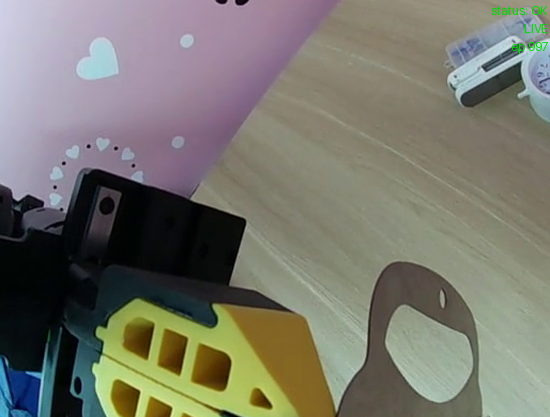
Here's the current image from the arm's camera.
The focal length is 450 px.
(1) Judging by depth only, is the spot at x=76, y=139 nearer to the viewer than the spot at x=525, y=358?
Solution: no
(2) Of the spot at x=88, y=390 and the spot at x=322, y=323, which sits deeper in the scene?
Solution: spot at x=322, y=323
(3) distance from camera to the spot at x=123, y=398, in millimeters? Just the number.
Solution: 114
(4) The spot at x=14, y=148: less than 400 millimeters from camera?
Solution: no
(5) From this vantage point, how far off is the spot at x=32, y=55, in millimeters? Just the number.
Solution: 560
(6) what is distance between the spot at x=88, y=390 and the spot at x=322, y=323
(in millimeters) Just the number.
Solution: 377
